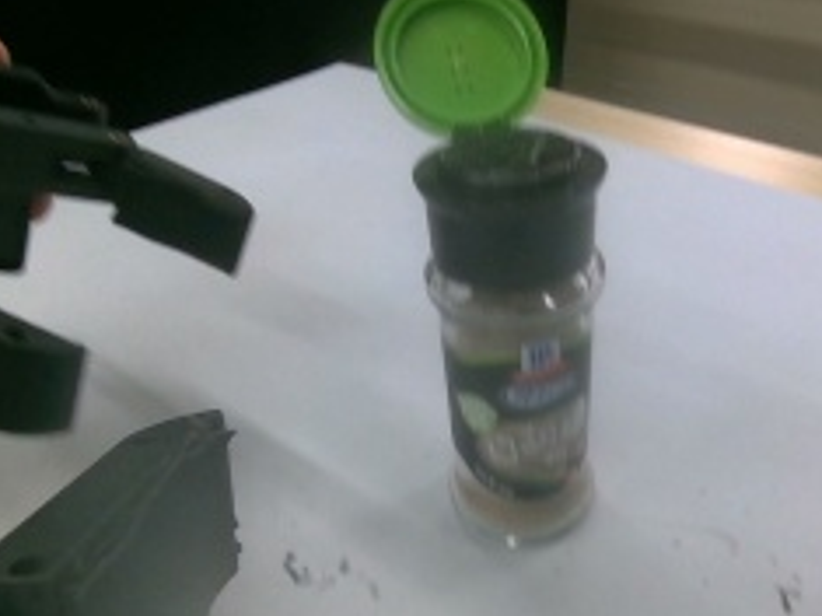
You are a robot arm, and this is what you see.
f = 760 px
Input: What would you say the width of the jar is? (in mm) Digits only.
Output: 36
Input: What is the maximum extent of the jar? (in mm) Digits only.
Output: 106
